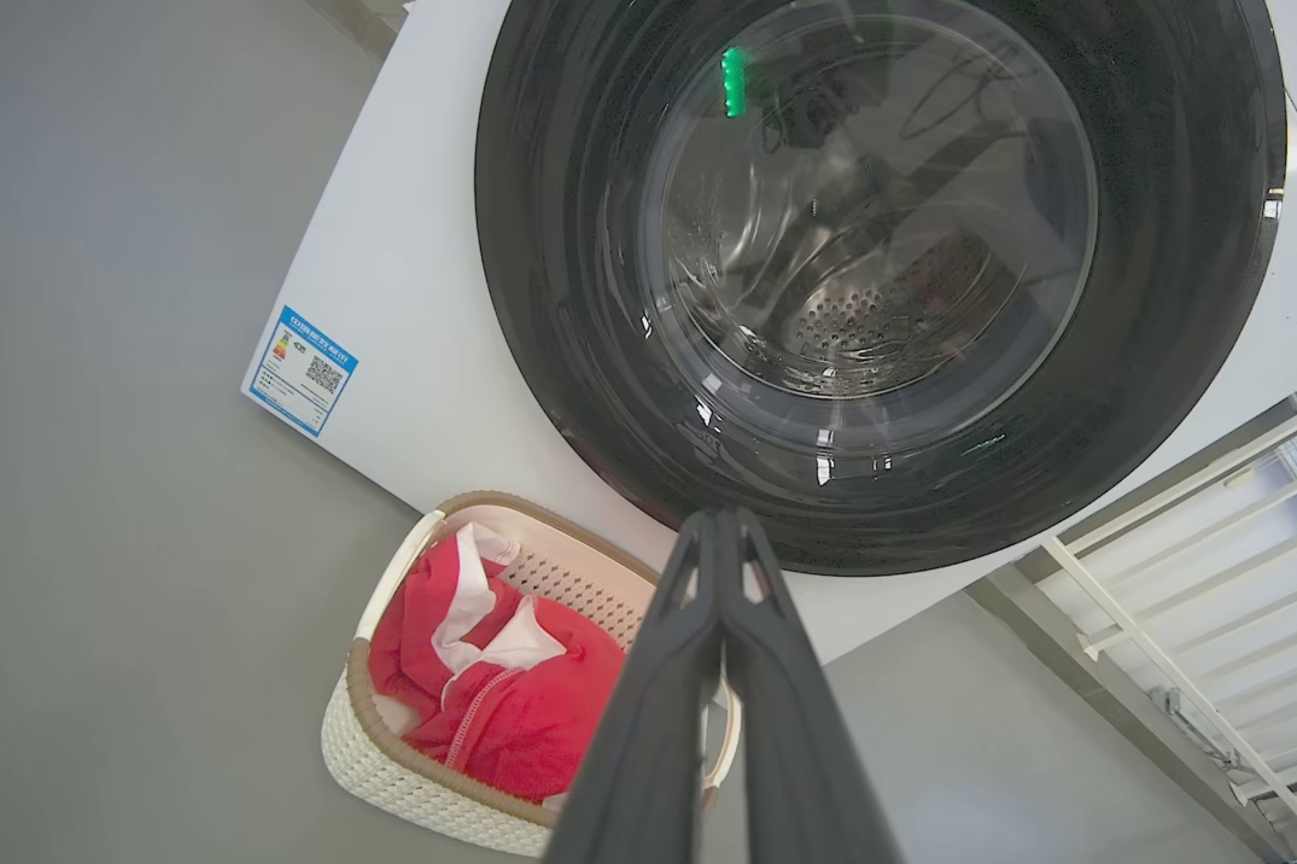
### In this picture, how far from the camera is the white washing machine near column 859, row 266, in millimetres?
about 394 mm

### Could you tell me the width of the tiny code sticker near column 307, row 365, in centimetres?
about 6.8 cm

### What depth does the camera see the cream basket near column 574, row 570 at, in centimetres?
about 49.6 cm

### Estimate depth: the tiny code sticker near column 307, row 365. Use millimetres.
about 453 mm

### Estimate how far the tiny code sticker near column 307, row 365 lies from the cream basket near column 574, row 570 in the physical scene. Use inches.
about 10.5 in

